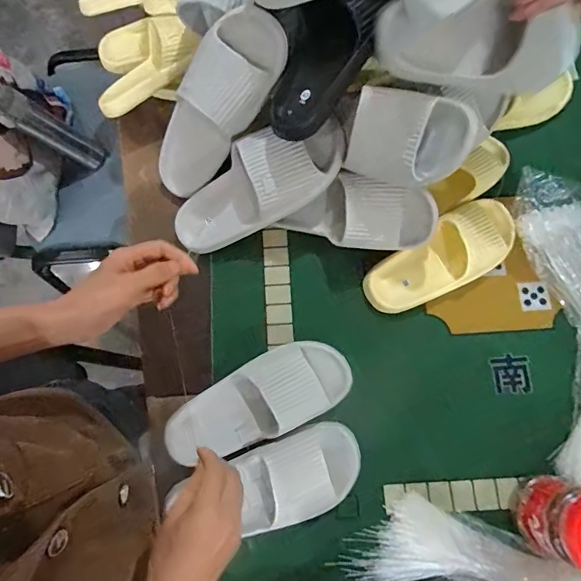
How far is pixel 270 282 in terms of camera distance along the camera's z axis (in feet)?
2.240

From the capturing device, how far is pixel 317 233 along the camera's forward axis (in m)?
0.669

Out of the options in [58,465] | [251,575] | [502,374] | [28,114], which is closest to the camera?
[58,465]

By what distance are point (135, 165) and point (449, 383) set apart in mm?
615

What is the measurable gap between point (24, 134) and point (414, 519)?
96.8 cm

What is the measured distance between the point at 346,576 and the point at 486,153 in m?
0.642

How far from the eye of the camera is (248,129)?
0.612 m

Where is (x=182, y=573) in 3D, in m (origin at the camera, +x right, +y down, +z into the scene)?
(-0.091, 0.238, 0.360)

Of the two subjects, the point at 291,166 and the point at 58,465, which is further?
the point at 291,166

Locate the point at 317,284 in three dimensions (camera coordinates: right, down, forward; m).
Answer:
(0.042, -0.009, 0.677)

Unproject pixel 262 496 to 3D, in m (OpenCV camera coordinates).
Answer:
(-0.039, 0.276, 0.582)

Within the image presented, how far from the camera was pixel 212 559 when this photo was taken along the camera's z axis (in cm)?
37.6

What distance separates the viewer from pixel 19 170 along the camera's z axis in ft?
2.759

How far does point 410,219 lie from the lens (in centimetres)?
64.5

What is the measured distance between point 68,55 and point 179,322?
2.673 feet

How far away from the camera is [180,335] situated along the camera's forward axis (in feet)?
2.163

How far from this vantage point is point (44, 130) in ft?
2.811

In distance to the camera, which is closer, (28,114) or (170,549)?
(170,549)

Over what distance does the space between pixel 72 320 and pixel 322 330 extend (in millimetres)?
394

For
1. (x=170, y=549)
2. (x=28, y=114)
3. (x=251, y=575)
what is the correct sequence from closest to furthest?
(x=170, y=549) < (x=251, y=575) < (x=28, y=114)

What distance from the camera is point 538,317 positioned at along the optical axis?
67.2 centimetres

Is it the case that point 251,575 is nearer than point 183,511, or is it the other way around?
point 183,511

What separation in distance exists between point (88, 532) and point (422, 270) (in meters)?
0.534
